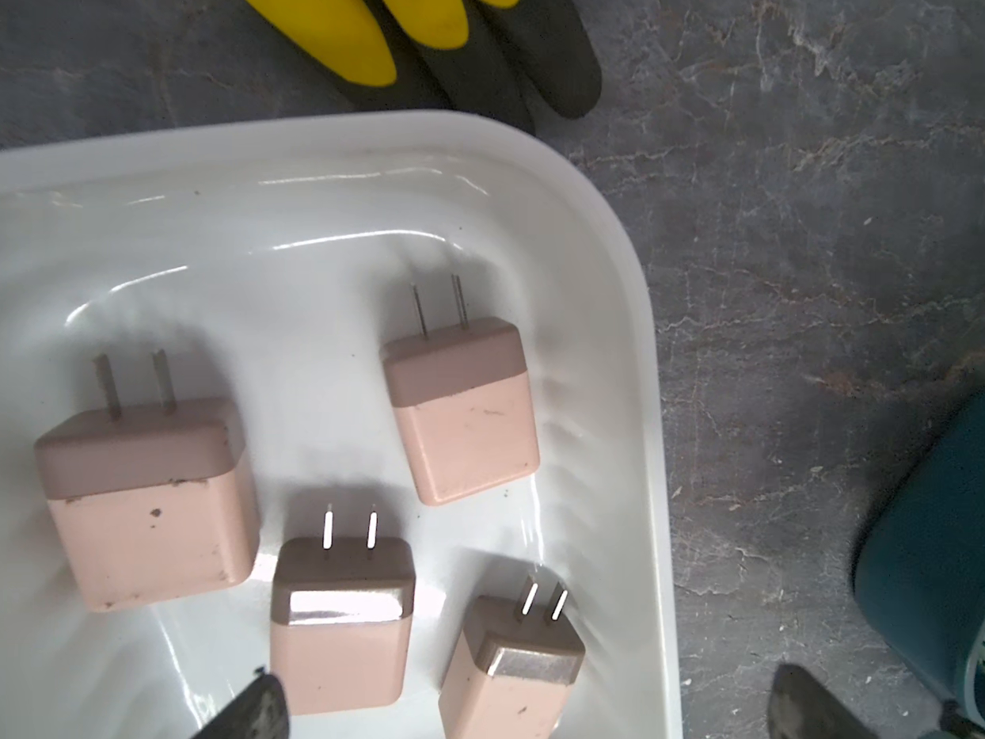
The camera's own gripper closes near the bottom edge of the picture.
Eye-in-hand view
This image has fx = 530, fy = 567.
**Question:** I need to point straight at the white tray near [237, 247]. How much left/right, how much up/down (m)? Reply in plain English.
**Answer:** That's 0.079 m left and 0.061 m up.

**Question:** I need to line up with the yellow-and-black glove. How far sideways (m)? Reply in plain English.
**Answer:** I'd say 0.025 m left.

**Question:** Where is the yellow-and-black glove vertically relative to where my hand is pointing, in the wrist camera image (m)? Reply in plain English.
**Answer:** That's 0.108 m up, gripper frame.

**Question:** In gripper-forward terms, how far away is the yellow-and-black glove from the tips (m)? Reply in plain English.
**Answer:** Close to 0.098 m.

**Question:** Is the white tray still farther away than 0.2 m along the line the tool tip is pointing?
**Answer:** No.

